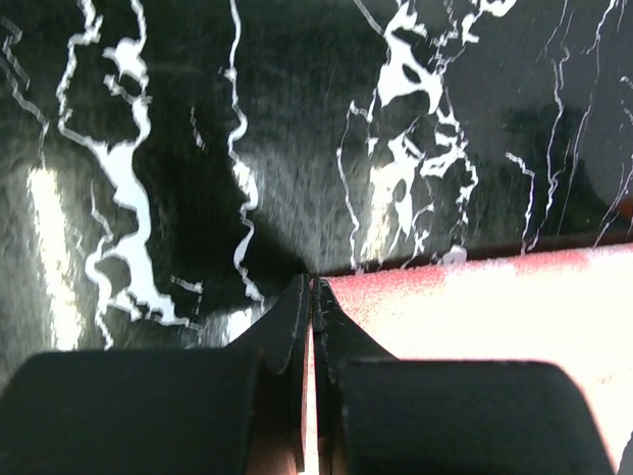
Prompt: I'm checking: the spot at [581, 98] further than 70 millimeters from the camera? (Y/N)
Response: Y

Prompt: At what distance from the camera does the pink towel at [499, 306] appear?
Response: 180 millimeters

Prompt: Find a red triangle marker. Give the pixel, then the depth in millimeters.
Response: There isn't a red triangle marker in this view.

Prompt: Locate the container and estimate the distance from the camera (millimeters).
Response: No container in view, so I can't say.

